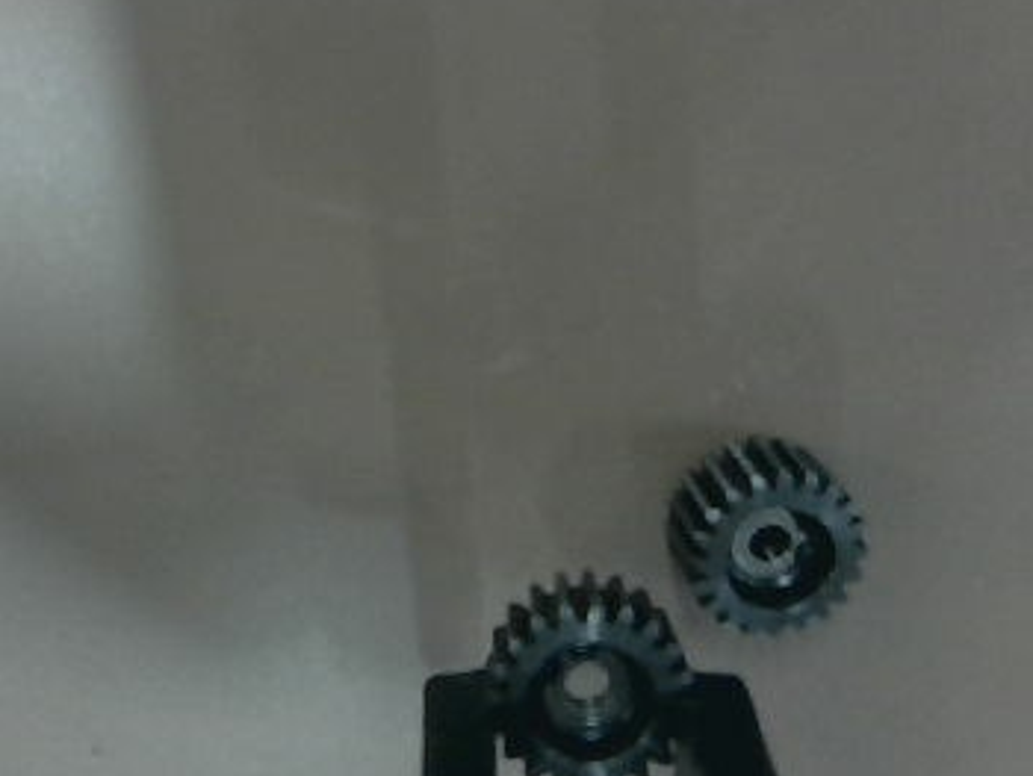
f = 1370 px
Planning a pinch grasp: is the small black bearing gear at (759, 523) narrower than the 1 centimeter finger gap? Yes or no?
No

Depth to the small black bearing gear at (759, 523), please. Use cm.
15.6 centimeters

